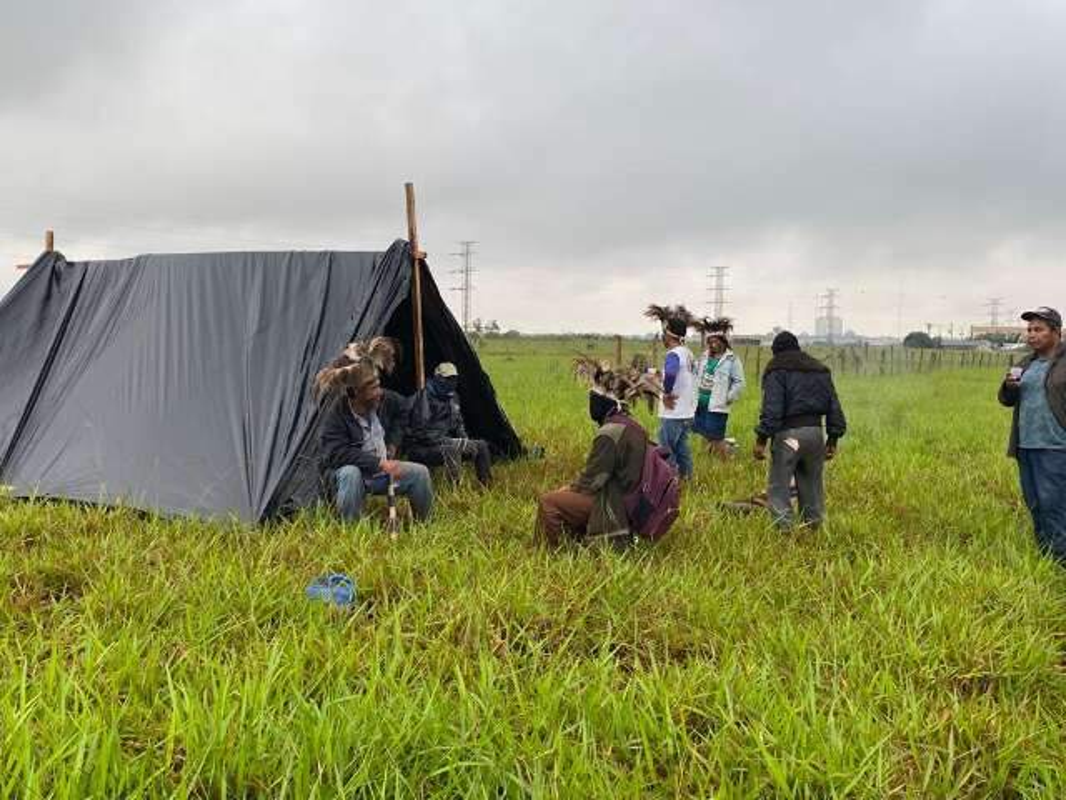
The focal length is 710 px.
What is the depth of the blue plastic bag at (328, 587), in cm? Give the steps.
Edges: (306, 586), (356, 600)
Physical size ≈ 23.6 cm
Size in pixels = √((356 − 306)² + (600 − 586)²) = 52 px
Depth = focal length × physical size / size in pixels = 710 × 23.6 / 52 = 322.2 cm
